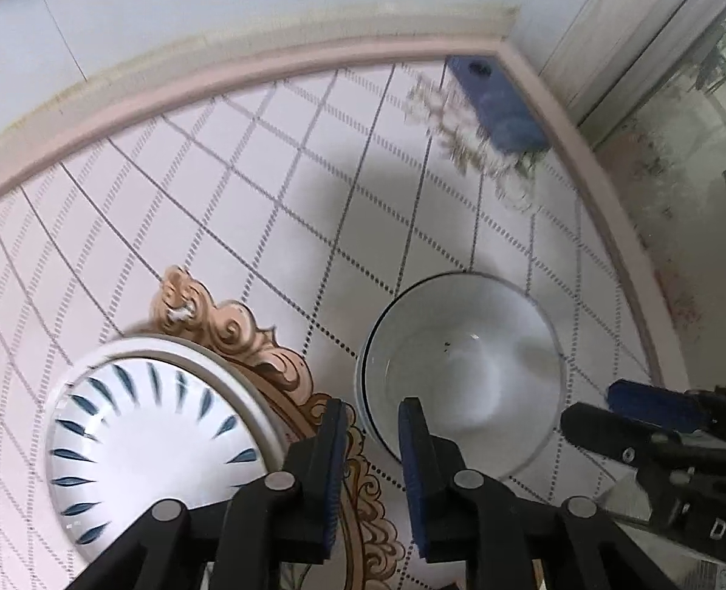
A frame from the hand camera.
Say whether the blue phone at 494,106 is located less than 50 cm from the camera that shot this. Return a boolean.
true
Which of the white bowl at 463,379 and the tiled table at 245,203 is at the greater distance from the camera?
the tiled table
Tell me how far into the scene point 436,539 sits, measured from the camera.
6.1 cm
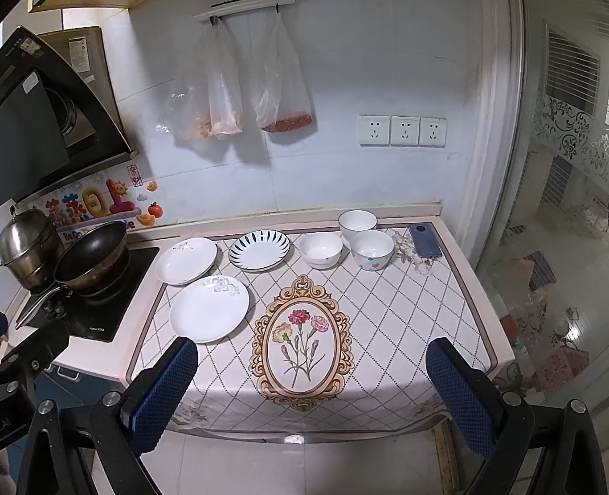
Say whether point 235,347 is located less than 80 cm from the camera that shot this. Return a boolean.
true
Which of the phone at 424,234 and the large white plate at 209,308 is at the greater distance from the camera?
the phone
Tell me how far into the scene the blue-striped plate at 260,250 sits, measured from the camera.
80.6 cm
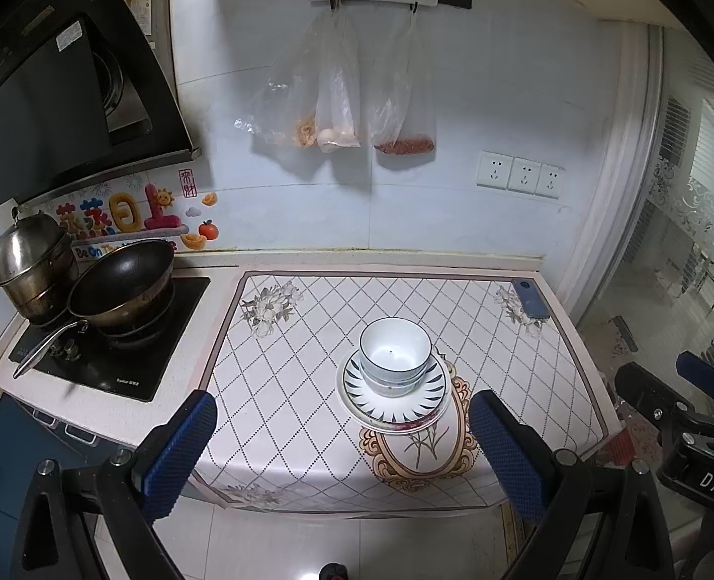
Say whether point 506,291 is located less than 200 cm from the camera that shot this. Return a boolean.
true
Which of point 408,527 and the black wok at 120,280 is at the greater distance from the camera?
point 408,527
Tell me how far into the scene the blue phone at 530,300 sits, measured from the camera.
73.8 cm
